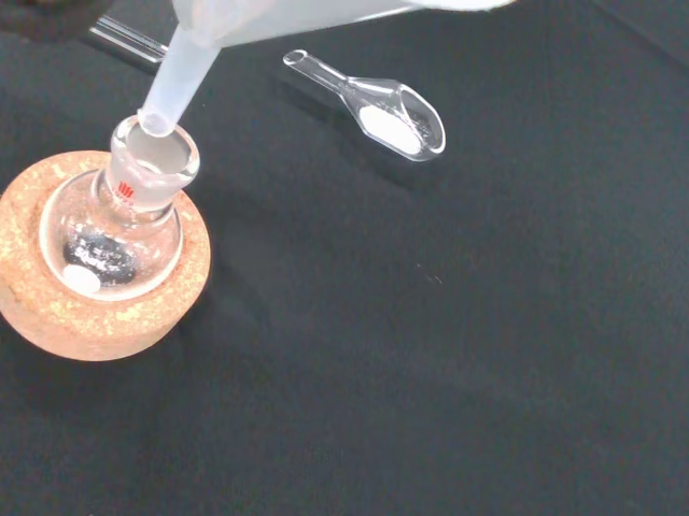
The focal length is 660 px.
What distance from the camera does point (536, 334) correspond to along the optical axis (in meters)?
0.385

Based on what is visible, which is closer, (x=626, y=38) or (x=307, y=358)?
(x=307, y=358)

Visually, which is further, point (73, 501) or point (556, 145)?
point (556, 145)

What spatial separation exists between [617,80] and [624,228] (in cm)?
15.8

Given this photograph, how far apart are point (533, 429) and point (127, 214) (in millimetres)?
243

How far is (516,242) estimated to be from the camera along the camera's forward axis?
410 mm

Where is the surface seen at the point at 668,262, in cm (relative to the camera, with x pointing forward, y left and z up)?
(48.6, -23.4, -0.3)

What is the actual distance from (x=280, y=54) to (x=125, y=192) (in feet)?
0.634

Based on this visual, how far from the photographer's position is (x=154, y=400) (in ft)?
0.854

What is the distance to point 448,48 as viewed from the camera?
457 mm

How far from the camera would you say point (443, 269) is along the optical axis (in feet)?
1.210

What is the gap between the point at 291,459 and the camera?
0.915ft

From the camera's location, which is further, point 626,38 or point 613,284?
point 626,38

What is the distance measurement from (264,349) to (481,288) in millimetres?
144

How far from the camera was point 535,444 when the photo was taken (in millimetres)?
351

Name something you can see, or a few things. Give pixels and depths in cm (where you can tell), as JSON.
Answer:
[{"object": "round-bottom flask", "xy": [114, 231], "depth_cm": 22.8}, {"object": "glass scoop", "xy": [378, 108]}]

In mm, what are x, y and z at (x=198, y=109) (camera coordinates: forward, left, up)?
(329, 74, 75)

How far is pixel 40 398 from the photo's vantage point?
0.241 m
